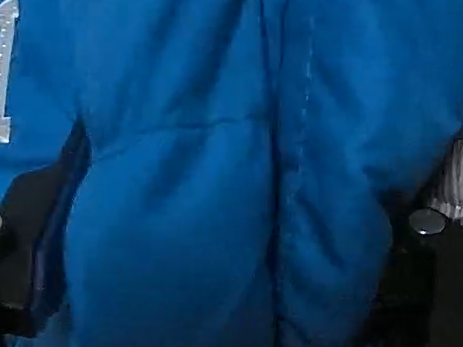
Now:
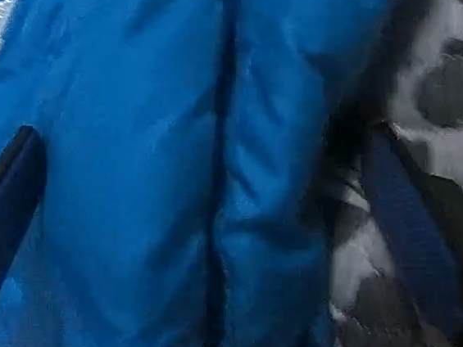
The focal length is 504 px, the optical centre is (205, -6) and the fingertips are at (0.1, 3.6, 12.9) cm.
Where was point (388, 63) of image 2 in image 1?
[456, 137]
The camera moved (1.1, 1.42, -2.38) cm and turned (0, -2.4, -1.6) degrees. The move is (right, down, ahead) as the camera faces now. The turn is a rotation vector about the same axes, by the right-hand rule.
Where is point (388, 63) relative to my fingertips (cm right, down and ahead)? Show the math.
Same point in image 1: (456, 137)
Lens distortion: too large to triangulate
Depth by eye: about 11.2 cm
Right of the camera: about 4.3 cm
Down from the camera: about 1.6 cm
From the fingertips = (right, down, depth) - fingertips = (4.3, 1.6, 11.2) - (0.1, 3.6, 12.9) = (4.2, -2.0, -1.7) cm
Between the fingers? no
